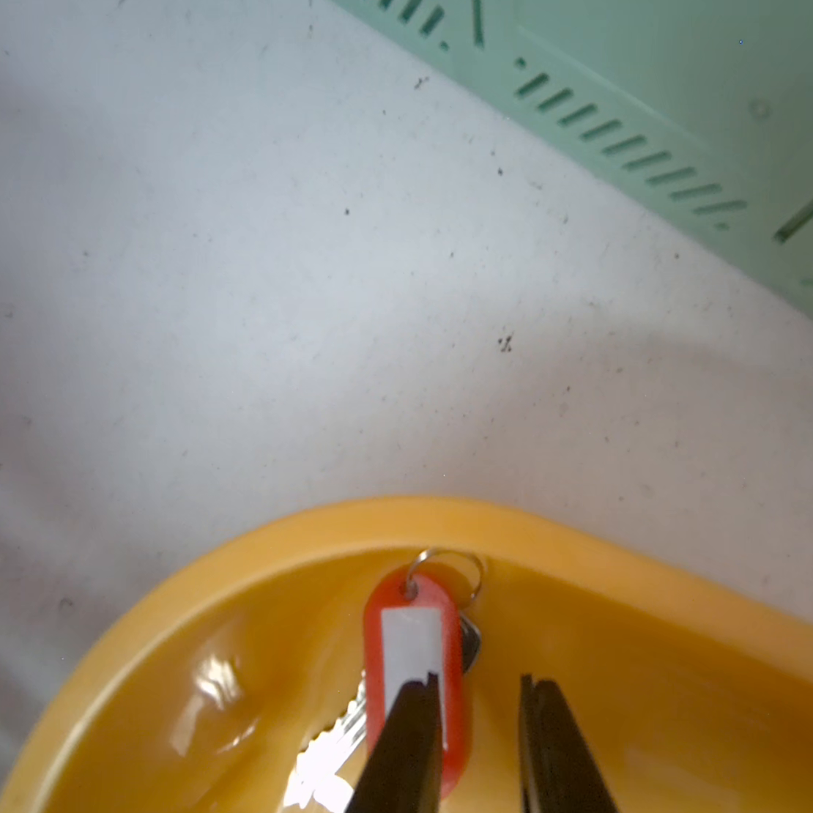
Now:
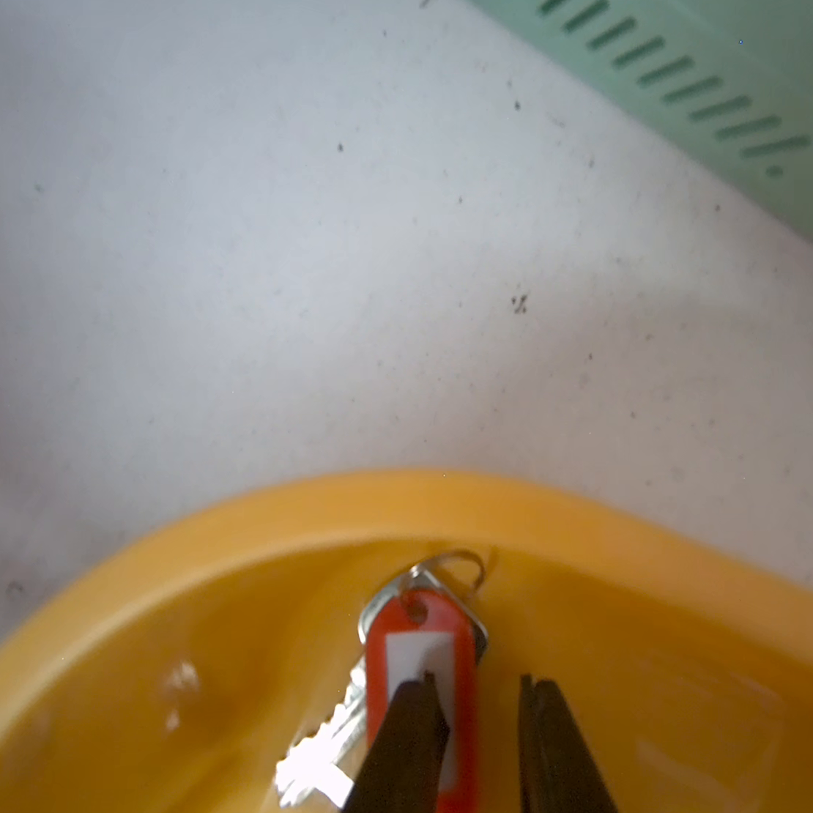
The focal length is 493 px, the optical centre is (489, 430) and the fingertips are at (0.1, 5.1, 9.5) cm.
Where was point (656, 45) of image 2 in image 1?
[615, 125]
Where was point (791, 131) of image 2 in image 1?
[731, 196]
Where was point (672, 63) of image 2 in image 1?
[629, 139]
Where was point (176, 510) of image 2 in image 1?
[208, 532]
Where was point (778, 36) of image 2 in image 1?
[711, 125]
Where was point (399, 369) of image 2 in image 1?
[401, 403]
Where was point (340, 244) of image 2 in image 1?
[348, 295]
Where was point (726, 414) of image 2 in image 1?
[689, 436]
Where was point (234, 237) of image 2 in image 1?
[255, 291]
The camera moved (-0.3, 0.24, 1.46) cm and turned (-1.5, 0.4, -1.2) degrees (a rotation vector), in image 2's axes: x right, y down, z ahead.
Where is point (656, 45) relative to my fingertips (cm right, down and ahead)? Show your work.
In image 1: (615, 125)
Lens distortion: small
With the camera's turn undone = (615, 125) rotated by (1.5, -0.4, 1.2) degrees = (620, 110)
Disparity in y = 110 − 45 = 65 px
Pixels from centre = 110 − 430 = -320 px
Depth = (focal length × move down − pixels from centre × move ahead) ÷ disparity = (493 × 0.24 − (-320) × 1.46) ÷ 65 = (118.32 − (-467.2)) ÷ 65 = 585.52 ÷ 65 = 9.0 cm
Right of the camera ≈ 3.1 cm
Down from the camera ≈ -6.6 cm
From the fingertips = (right, down, depth) − fingertips = (3.1, -6.6, 9.0) − (0.1, 5.1, 9.5) = (3.0, -11.7, -0.5) cm
If I closed now, would that point be between the fingertips? no
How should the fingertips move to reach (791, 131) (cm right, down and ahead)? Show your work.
In image 1: (731, 196)
Lens distortion: small
With the camera's turn undone = (731, 196) rotated by (1.5, -0.4, 1.2) degrees = (735, 186)
Disparity in x = 735 − 791 = -56 px
Pixels from centre = 735 − 489 = 246 px
Depth = (focal length × move right − pixels from centre × move ahead) ÷ disparity = (493 × (-0.3) − 246 × 1.46) ÷ (-56) = (-147.9 − 359.16) ÷ (-56) = -507.06 ÷ (-56) = 9.1 cm
Right of the camera ≈ 5.6 cm
Down from the camera ≈ -5.1 cm
From the fingertips = (right, down, depth) − fingertips = (5.6, -5.1, 9.1) − (0.1, 5.1, 9.5) = (5.5, -10.2, -0.4) cm
If I closed now, would that point be between the fingertips? no
